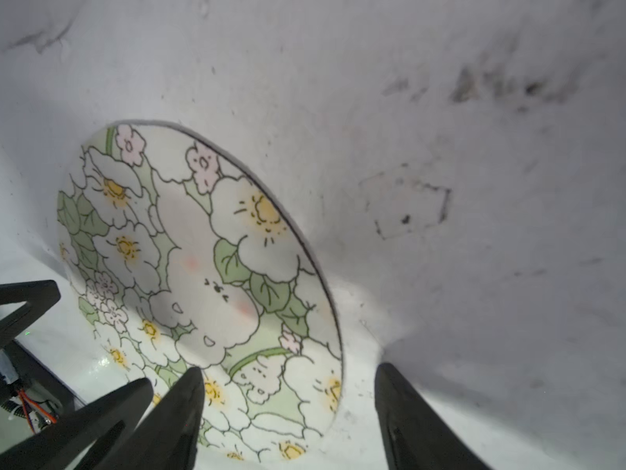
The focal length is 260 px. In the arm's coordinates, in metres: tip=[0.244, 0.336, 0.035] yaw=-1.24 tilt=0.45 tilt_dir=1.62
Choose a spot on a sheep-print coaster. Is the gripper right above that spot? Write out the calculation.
Sheep-print coaster: at (199, 288)
Where the gripper would land: (307, 346)
Offset right in the picture ≈ -0.056 m
Offset up in the picture ≈ 0.013 m
Picture right, in the arm's axes = (cos(yaw), sin(yaw)) = (cos(-1.24), sin(-1.24)) = (0.325, -0.946)
Picture up, in the arm's axes = (-sin(yaw), cos(yaw)) = (0.946, 0.325)
Move = offset right · picture right + offset up · picture up = -0.056 · (0.325, -0.946) + 0.013 · (0.946, 0.325) = (-0.006, 0.057) m
Target = tip + move = (0.244, 0.336) + (-0.006, 0.057) = (0.238, 0.393) m
Length of the move = √((-0.006)² + 0.057²) = 0.057 m
Lined up (within 0.02 m)? 0.057 ≥ 0.02, so no
